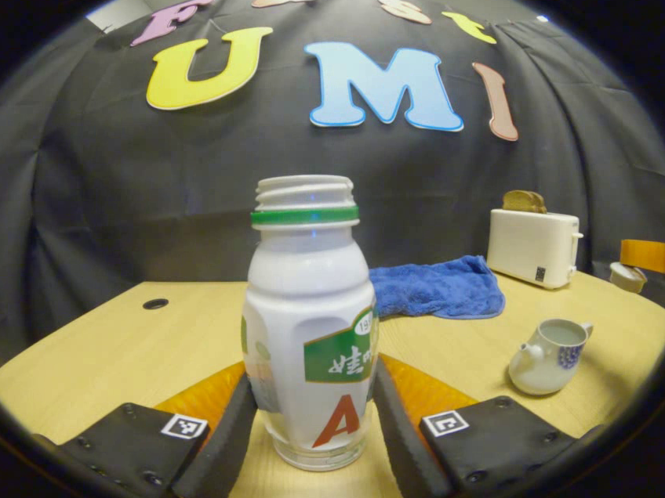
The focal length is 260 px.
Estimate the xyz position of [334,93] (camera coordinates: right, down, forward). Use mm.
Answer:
(15, -415, 478)

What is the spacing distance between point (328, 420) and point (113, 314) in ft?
1.723

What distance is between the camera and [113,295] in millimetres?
537

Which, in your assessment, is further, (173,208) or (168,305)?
(173,208)

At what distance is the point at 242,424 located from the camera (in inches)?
3.10

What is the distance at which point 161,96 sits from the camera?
0.421m

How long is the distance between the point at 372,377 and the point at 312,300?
0.065 metres

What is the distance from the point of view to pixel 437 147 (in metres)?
0.529

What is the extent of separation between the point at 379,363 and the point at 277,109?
0.585 meters

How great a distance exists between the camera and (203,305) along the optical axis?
44.0 cm

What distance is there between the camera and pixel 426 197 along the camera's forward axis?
1.822ft

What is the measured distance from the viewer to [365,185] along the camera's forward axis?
53.7 centimetres

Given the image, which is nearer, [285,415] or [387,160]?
[285,415]

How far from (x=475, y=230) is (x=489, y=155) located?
24.7cm

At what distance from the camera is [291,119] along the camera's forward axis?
48.9 centimetres

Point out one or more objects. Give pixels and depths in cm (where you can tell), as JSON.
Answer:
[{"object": "uncapped white water bottle", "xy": [309, 323]}, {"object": "open white teapot", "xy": [548, 354]}, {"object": "wooden table", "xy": [121, 354], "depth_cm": 23.1}, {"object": "crumpled blue towel", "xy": [438, 292], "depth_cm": 41.0}, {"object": "white toaster", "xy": [532, 245]}]

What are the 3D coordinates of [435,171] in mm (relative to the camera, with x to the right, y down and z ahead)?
(255, -213, 542)

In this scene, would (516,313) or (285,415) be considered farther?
(516,313)
